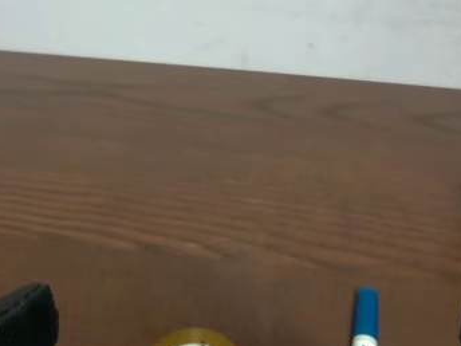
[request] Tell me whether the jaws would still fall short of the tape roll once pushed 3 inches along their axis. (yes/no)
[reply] yes
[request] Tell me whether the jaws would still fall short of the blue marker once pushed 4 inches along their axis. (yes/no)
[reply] yes
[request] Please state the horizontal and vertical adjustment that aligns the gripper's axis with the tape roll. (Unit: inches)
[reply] 1.3 inches left and 5.0 inches down in the gripper's frame.
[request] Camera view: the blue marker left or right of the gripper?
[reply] My answer: right.
